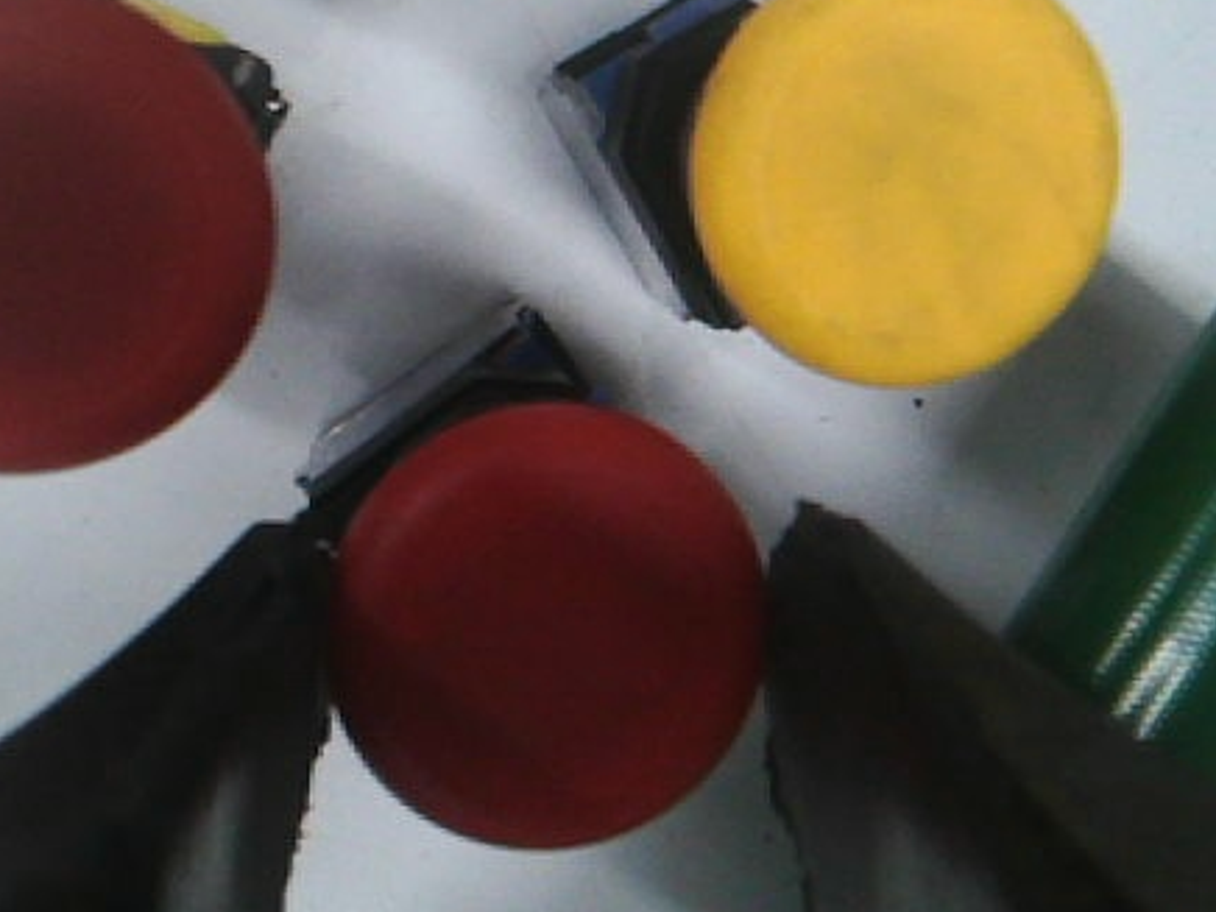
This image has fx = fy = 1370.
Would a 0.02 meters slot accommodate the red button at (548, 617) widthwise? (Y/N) N.
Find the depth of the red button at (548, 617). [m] 0.113 meters.
